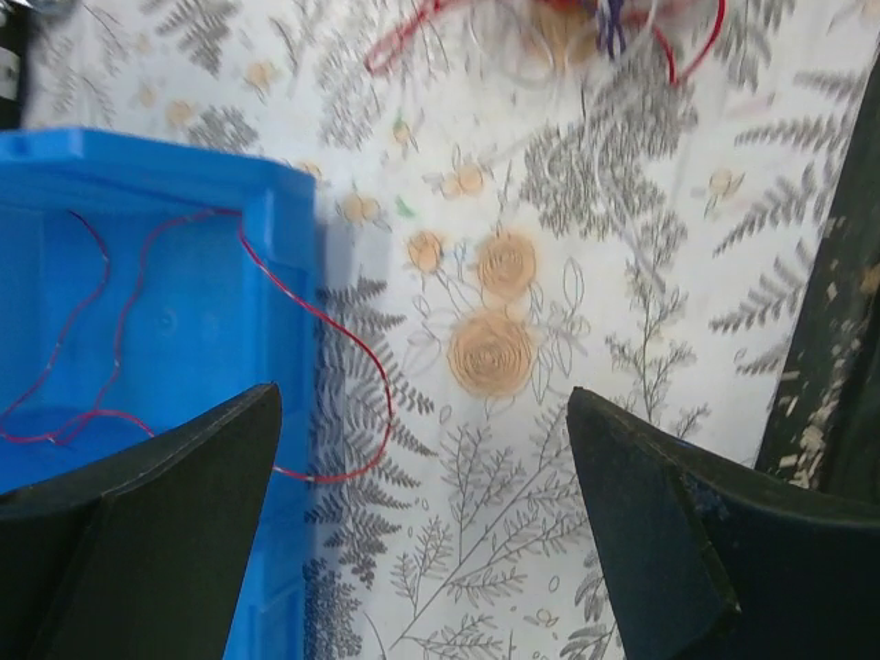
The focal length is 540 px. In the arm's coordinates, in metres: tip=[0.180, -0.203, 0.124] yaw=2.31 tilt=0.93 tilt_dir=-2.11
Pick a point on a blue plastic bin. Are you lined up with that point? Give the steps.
Blue plastic bin: at (212, 330)
Going straight down, the gripper lands at: (506, 374)
Error right in the picture ≈ -0.166 m
Error up in the picture ≈ 0.020 m
Picture right, in the arm's axes = (cos(yaw), sin(yaw)) = (cos(2.31), sin(2.31)) = (-0.674, 0.739)
Picture up, in the arm's axes = (-sin(yaw), cos(yaw)) = (-0.739, -0.674)
Move = error right * picture right + error up * picture up = -0.166 * (-0.674, 0.739) + 0.020 * (-0.739, -0.674) = (0.097, -0.136) m
Target = tip + move = (0.180, -0.203) + (0.097, -0.136) = (0.277, -0.339) m
Length of the move = sqrt(0.097^2 + (-0.136)^2) = 0.167 m
Lined up (within 0.02 m)? 0.167 >= 0.02, so no
